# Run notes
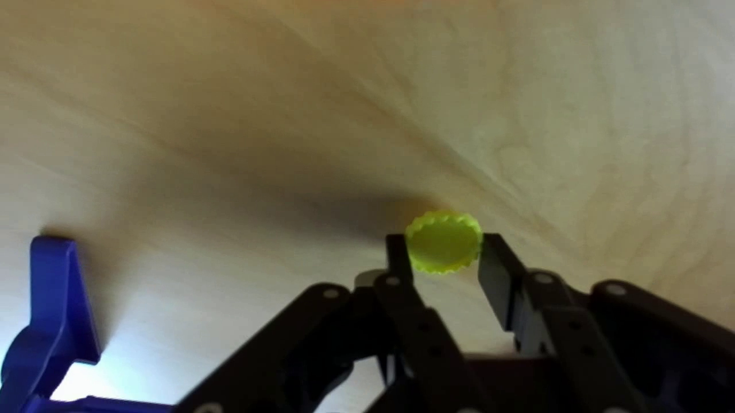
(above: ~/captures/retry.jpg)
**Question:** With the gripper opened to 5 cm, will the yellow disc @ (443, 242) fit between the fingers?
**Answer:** Yes.

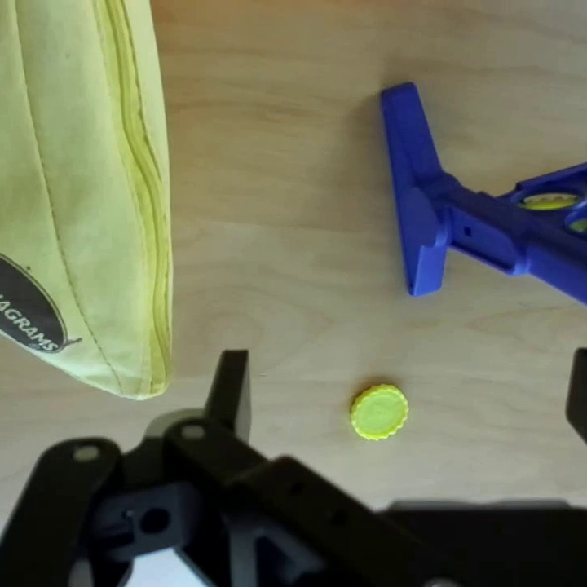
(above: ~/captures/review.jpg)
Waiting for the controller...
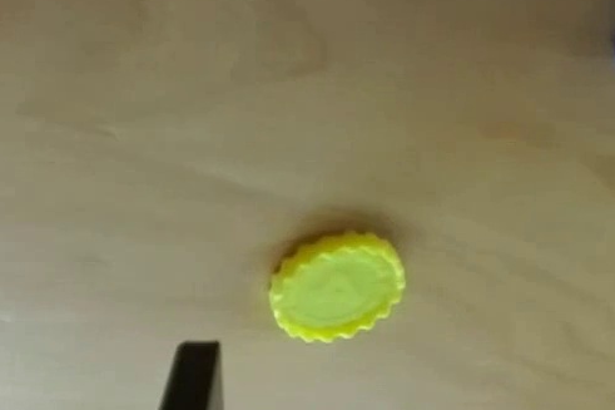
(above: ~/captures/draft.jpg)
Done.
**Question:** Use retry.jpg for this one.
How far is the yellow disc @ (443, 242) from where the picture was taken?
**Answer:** The camera is 15.9 cm from the yellow disc @ (443, 242).

